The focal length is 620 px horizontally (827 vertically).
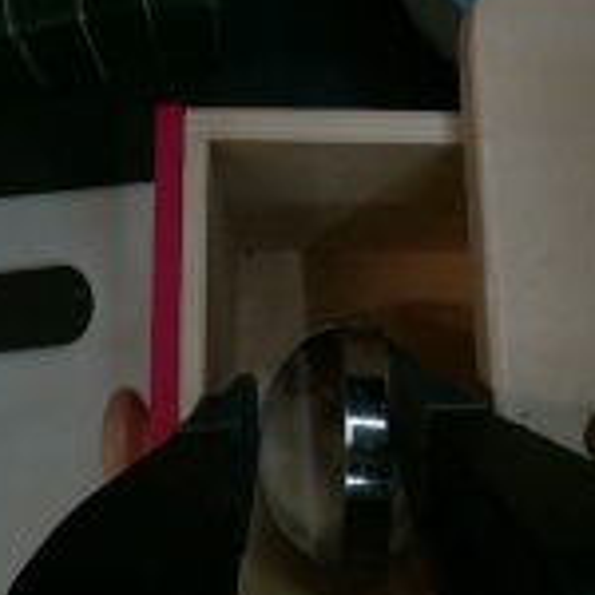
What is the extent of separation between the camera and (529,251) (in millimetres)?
126

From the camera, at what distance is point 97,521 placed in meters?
0.084

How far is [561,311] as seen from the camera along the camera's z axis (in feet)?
0.408

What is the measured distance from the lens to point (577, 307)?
125 mm

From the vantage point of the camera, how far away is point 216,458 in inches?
4.03

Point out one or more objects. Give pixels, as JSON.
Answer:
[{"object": "round metal cutter", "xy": [339, 450]}]

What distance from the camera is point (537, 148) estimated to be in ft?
0.423

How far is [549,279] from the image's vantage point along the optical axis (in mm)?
125

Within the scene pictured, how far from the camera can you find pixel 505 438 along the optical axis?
10.3 centimetres
